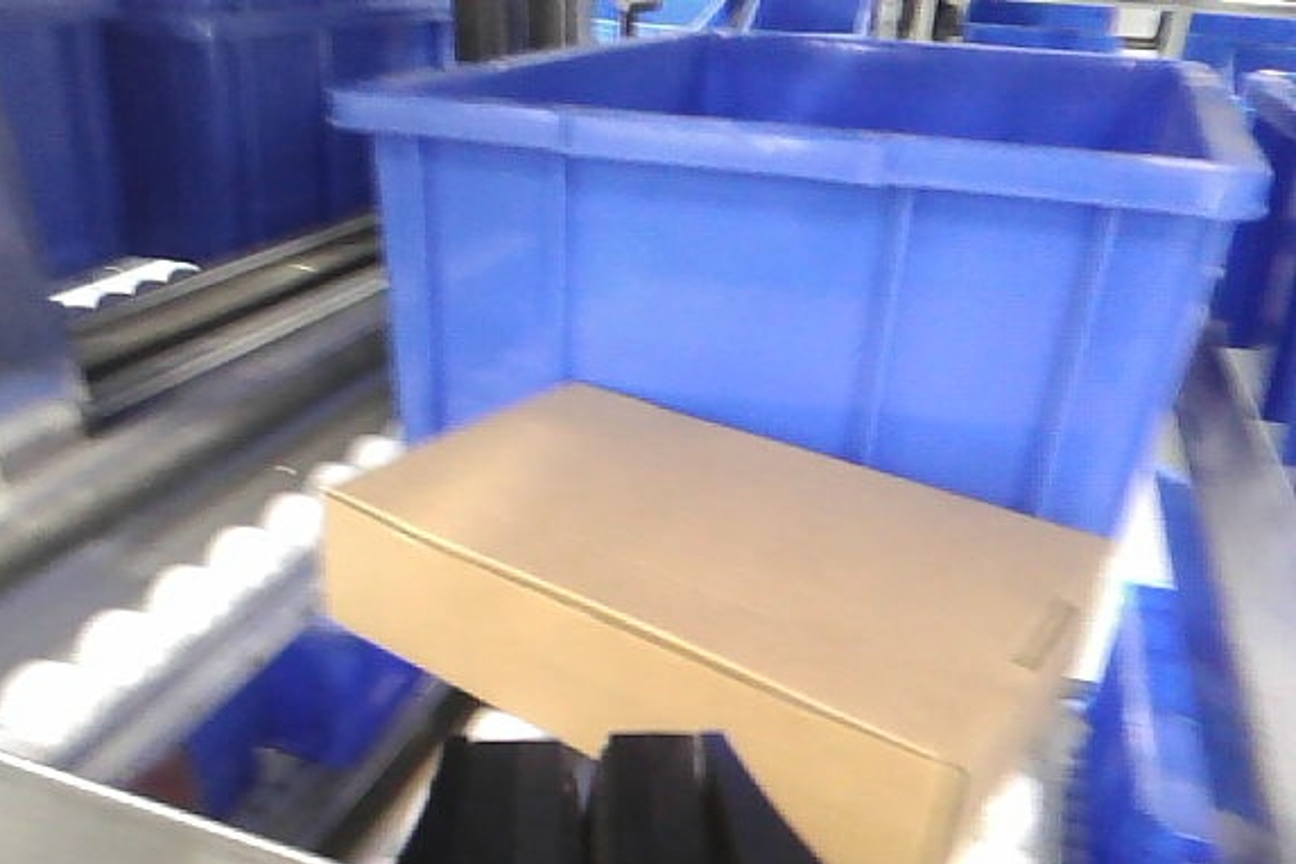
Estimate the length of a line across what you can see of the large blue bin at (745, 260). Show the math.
Actual size: about 31.9 cm
Edge pixels: (384, 227), (1204, 304)
Size in pixels = sqrt((1204 - 384)^2 + (304 - 227)^2) = 824 px
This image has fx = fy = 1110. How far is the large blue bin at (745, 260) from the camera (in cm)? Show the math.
Distance = focal length * actual size / size in pixels = 1110 * 31.9 / 824 = 43.0 cm
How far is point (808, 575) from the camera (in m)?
0.348
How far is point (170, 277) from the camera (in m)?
0.804
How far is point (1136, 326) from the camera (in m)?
0.382
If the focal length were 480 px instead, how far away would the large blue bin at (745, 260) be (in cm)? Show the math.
Distance = focal length * actual size / size in pixels = 480 * 31.9 / 824 = 18.6 cm
